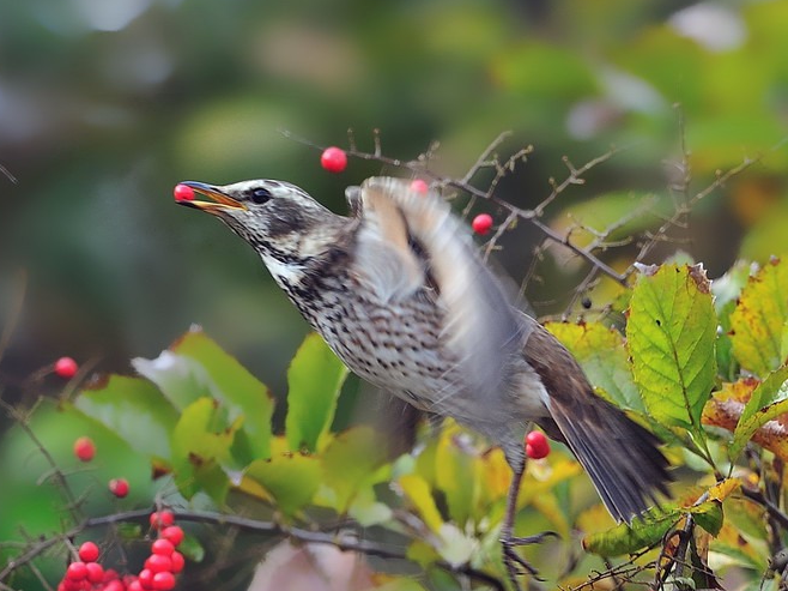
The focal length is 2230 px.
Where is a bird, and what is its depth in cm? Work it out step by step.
Location: (436, 324)
Edges: (189, 181), (665, 494)
Apparent span = sqrt((665 - 189)^2 + (494 - 181)^2) = 570 px
Physical span ≈ 23.3 cm
Distance = focal length * physical span / apparent span = 2230 * 23.3 / 570 = 91.2 cm
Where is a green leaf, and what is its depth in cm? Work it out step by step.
Location: (673, 344)
Edges: (671, 265), (676, 424)
Apparent span = sqrt((676 - 671)^2 + (424 - 265)^2) = 159 px
Physical span ≈ 6.2 cm
Distance = focal length * physical span / apparent span = 2230 * 6.2 / 159 = 87.0 cm
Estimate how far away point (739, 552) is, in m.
0.934
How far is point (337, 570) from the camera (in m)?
1.150
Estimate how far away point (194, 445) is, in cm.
101.8
